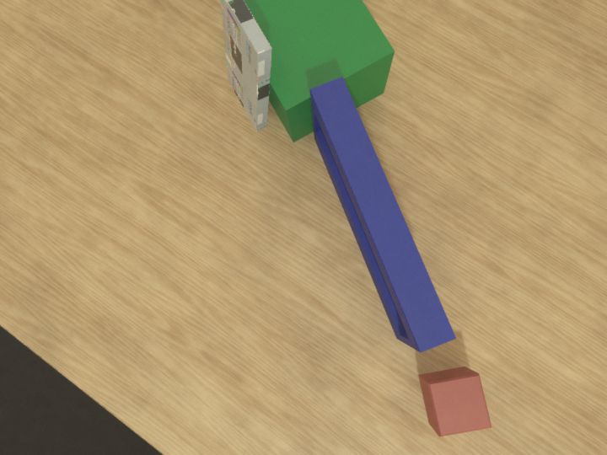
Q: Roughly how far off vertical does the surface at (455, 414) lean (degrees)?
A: 90
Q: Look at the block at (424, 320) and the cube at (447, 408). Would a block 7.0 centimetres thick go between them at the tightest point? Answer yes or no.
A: No
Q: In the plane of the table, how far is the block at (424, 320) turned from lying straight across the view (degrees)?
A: 69
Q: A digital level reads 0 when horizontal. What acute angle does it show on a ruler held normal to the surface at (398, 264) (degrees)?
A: 90
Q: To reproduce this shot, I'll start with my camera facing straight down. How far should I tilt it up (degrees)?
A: 9
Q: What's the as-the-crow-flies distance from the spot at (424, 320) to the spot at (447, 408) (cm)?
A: 10.3
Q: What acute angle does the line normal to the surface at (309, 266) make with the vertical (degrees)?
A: 0
